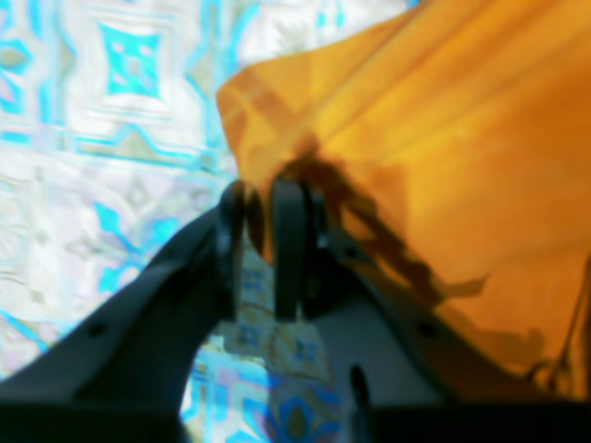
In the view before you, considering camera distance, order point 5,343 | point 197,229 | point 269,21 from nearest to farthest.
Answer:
1. point 197,229
2. point 269,21
3. point 5,343

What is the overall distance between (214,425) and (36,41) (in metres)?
0.209

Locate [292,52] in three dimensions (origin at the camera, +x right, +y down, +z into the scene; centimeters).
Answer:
(-0.2, -6.5, 13.0)

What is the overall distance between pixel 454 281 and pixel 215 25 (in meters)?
0.138

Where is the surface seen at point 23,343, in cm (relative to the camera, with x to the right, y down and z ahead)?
(-15.6, 7.0, 17.9)

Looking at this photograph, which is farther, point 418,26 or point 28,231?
point 28,231

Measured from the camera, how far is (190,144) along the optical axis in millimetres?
147

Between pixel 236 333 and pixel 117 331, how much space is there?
0.103m

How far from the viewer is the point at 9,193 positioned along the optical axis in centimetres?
16.7

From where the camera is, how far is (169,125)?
14.7cm

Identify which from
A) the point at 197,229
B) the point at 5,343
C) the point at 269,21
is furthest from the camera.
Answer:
the point at 5,343

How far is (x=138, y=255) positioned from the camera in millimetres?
161

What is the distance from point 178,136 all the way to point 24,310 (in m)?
0.136

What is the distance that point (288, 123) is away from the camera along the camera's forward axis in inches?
4.98

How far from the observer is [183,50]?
0.139m

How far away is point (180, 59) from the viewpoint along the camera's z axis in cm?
14.0

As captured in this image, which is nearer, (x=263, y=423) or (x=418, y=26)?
(x=418, y=26)

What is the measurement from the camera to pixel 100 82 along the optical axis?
0.148 m

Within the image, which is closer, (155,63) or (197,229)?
(197,229)

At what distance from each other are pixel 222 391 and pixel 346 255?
117 millimetres

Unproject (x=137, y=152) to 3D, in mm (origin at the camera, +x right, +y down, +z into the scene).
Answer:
(-74, -32, 152)

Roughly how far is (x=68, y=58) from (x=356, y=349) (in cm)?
17.6

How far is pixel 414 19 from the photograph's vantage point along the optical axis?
116 mm
